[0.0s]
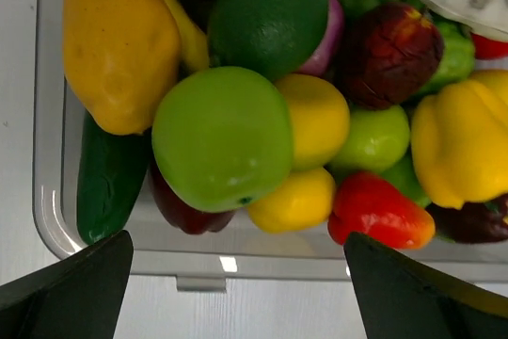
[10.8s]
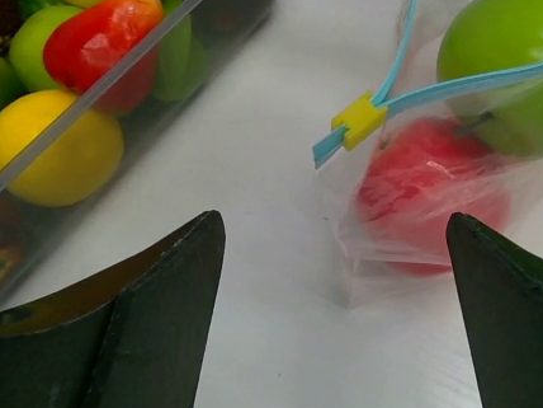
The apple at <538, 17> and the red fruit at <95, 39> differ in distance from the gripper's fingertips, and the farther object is the red fruit.
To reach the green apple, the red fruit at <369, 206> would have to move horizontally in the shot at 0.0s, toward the left.
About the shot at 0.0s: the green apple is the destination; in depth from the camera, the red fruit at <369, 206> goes closer
